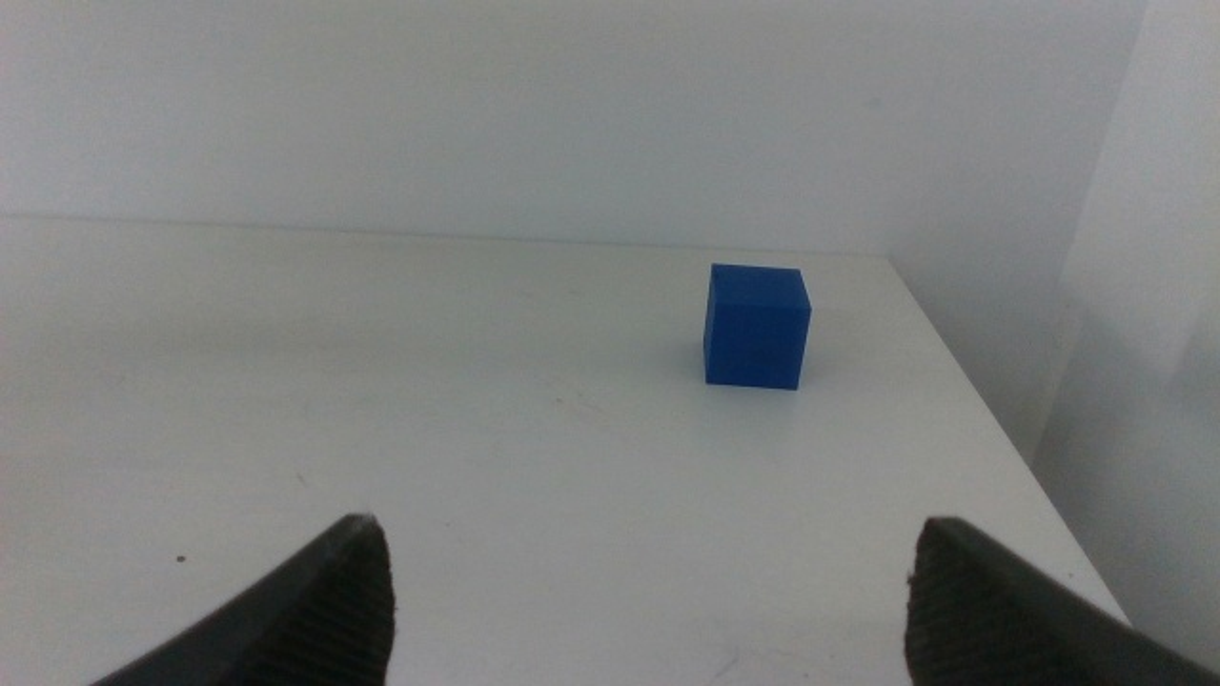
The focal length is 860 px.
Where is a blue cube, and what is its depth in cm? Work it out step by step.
Position in the image: (755, 330)
Opposite edges: (753, 385), (762, 267)
Size in the image = √((762 − 753)² + (385 − 267)²) = 118 px
Actual size ≈ 6.8 cm
Depth = focal length × actual size ÷ size in the image = 860 × 6.8 ÷ 118 = 49.6 cm
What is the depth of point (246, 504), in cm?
36.8
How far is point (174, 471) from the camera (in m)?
0.386
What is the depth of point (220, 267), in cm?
58.3
